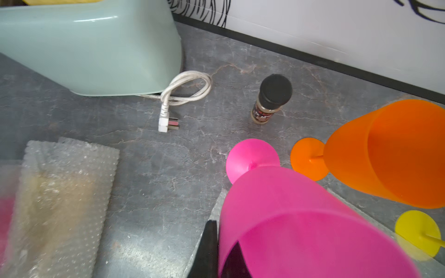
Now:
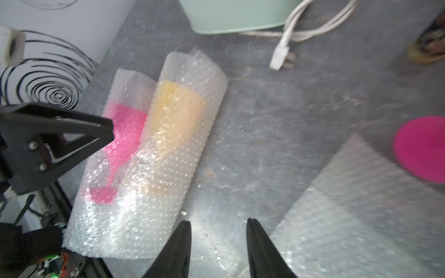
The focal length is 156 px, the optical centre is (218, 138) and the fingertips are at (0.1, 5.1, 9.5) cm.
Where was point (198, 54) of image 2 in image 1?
[68, 140]
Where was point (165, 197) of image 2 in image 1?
out of view
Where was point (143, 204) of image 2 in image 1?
out of view
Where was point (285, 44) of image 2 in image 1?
[165, 115]
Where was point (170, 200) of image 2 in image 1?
out of view
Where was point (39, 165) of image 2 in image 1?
out of view
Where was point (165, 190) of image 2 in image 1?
out of view
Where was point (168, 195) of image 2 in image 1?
out of view
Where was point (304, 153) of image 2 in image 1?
[197, 204]
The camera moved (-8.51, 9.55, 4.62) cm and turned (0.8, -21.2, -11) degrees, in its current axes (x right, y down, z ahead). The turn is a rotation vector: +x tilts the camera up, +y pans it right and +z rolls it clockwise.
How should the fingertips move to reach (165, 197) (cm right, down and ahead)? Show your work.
Same point in image 1: out of view, so can't triangulate
Depth by eye ≈ 24.7 cm
Right of the camera ≈ -8.5 cm
Down from the camera ≈ 8.7 cm
From the fingertips = (right, down, depth) - fingertips = (-8.5, 8.7, 24.7) - (0.1, 5.1, 9.5) = (-8.6, 3.6, 15.2) cm
If I closed now, would that point be between the fingertips? no
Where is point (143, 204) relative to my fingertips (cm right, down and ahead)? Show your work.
Same point in image 1: out of view, so can't triangulate
Depth by eye ≈ 22.9 cm
Right of the camera ≈ -11.1 cm
Down from the camera ≈ 9.0 cm
From the fingertips = (right, down, depth) - fingertips = (-11.1, 9.0, 22.9) - (0.1, 5.1, 9.5) = (-11.2, 3.9, 13.4) cm
If I closed now, would that point be between the fingertips? no
